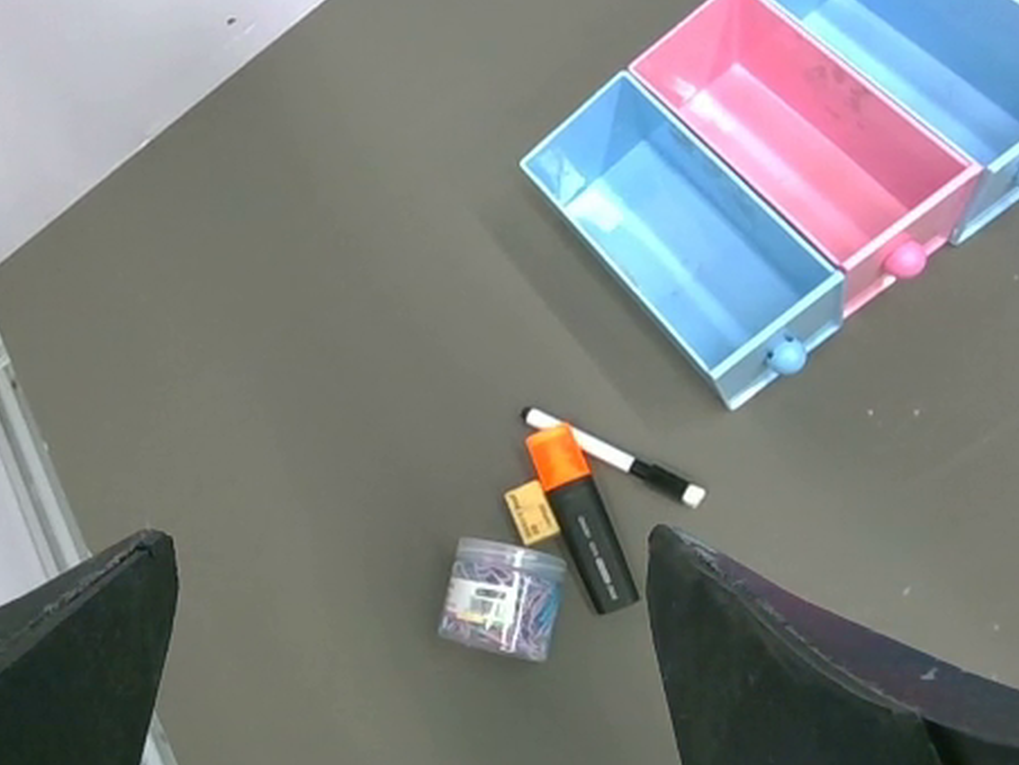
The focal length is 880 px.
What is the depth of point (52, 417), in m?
0.65
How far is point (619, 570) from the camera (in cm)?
46.9
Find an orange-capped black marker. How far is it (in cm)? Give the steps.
Position in the image: (585, 527)
Opposite edges: (546, 431), (619, 608)
Size in pixels = sqrt((619 - 546)**2 + (608 - 431)**2) = 191 px
True size ~ 10.3 cm
Depth = focal length * true size / size in pixels = 880 * 10.3 / 191 = 47.5 cm
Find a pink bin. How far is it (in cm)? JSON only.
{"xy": [871, 187], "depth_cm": 48.2}
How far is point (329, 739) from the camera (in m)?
0.51
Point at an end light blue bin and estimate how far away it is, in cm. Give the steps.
Position in the image: (741, 291)
Opposite edges: (579, 112), (805, 363)
Size in pixels = sqrt((805 - 579)**2 + (363 - 112)**2) = 338 px
True size ~ 18.3 cm
Depth = focal length * true size / size in pixels = 880 * 18.3 / 338 = 47.6 cm
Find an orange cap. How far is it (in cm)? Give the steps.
Position in the image: (556, 453)
Opposite edges: (548, 428), (566, 482)
Size in pixels = sqrt((566 - 548)**2 + (482 - 428)**2) = 57 px
True size ~ 3.1 cm
Depth = focal length * true size / size in pixels = 880 * 3.1 / 57 = 47.9 cm
